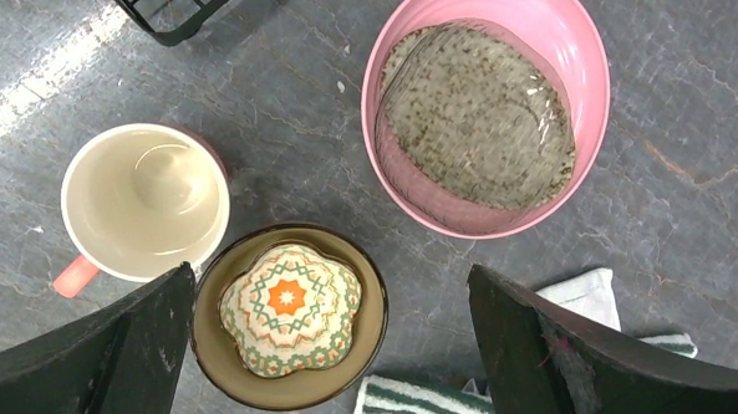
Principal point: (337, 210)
**Question:** What is the position of the pink mug expressed in the camera frame? Axes: x forward, y left, z up. Answer in centimetres.
**Answer:** (33.9, 13.3, 0.5)

